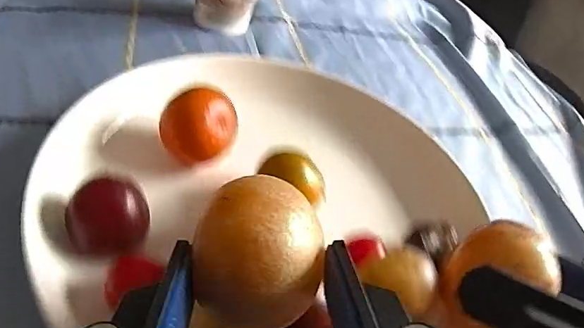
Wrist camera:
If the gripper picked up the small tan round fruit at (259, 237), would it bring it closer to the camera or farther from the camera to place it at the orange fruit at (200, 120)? farther
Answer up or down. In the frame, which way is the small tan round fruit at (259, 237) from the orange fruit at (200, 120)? down
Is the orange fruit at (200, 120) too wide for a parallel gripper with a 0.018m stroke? yes
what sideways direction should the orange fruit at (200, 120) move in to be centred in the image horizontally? right
